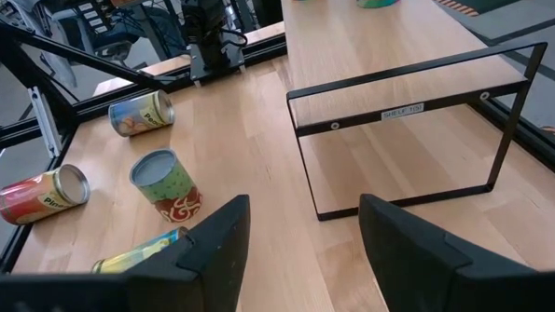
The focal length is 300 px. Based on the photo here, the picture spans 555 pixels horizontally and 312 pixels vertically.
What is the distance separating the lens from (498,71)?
10.34 inches

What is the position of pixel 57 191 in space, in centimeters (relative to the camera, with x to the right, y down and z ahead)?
(-33.1, 5.3, 45.7)

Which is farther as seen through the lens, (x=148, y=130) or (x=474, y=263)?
(x=148, y=130)

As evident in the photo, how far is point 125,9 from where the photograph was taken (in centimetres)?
172.8

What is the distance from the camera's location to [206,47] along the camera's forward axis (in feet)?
2.17

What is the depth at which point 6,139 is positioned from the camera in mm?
686

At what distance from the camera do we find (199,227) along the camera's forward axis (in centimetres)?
7.8

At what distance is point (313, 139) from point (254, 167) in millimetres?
102

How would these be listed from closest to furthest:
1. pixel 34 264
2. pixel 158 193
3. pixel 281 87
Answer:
pixel 158 193 → pixel 34 264 → pixel 281 87

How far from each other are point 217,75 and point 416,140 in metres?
0.44

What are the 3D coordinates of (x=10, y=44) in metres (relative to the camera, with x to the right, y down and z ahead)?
(-0.493, -0.207, 0.563)

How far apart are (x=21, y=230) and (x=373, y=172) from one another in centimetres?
54.7

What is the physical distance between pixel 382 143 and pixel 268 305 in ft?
0.86

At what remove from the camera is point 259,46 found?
0.71 metres

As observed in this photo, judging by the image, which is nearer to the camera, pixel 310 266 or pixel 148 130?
pixel 310 266

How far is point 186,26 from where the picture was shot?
0.62m

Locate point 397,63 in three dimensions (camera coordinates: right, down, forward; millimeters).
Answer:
(121, -93, 304)

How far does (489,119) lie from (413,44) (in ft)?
0.61

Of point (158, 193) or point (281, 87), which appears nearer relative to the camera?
point (158, 193)

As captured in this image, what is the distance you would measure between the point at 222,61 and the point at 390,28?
414 mm

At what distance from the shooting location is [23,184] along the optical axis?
0.46m

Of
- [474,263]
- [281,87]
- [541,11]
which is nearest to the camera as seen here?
[474,263]

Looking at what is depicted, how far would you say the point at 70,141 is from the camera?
656 mm
